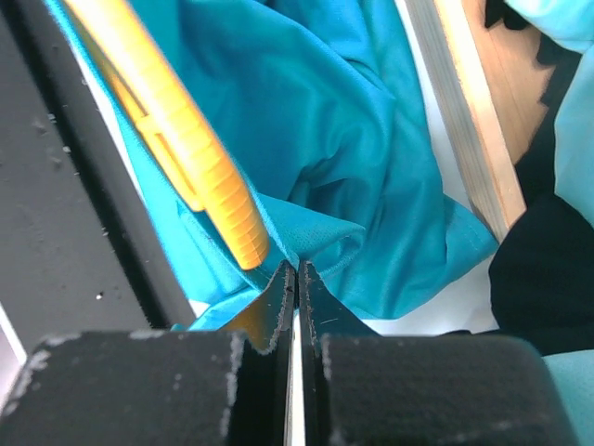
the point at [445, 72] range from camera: 250mm
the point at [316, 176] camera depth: 259mm
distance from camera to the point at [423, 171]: 257mm
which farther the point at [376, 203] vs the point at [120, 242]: the point at [120, 242]
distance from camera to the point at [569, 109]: 231mm
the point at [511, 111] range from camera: 275mm
